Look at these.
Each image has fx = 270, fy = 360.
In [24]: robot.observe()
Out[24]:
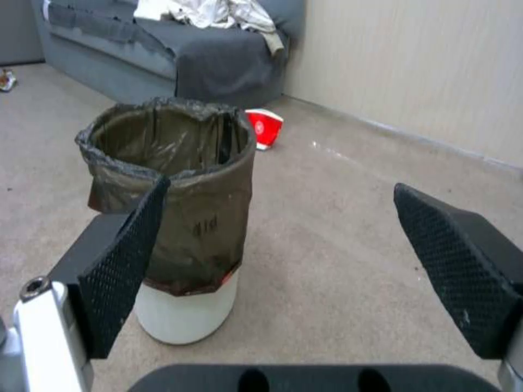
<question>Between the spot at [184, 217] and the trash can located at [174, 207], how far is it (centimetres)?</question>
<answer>1.7cm</answer>
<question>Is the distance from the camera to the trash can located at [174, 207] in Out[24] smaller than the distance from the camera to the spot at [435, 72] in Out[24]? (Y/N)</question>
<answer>Y</answer>
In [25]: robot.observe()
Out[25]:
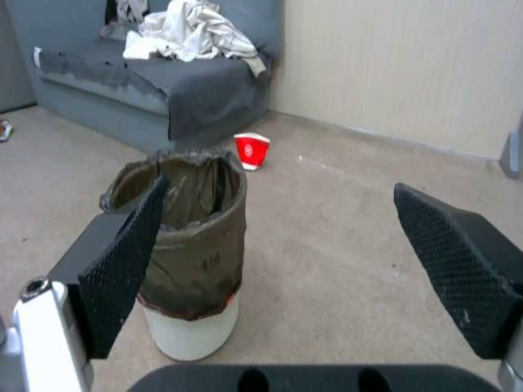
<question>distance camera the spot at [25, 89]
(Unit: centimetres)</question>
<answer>169.9cm</answer>
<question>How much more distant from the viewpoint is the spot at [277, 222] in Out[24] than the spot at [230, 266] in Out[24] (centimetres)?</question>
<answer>29.7cm</answer>
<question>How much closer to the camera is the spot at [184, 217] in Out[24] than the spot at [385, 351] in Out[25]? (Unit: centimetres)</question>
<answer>21.1cm</answer>
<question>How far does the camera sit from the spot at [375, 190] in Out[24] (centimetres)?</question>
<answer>88.9cm</answer>
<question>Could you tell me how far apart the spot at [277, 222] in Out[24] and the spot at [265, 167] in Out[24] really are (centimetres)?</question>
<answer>26.0cm</answer>
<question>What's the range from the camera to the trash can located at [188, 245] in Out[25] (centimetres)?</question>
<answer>39.9cm</answer>
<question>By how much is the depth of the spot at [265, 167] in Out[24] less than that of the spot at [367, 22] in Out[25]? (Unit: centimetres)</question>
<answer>35.2cm</answer>
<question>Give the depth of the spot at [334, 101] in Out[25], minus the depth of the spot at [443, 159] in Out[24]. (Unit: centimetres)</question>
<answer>35.0cm</answer>
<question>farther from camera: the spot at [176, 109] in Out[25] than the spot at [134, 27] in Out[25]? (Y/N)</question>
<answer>N</answer>
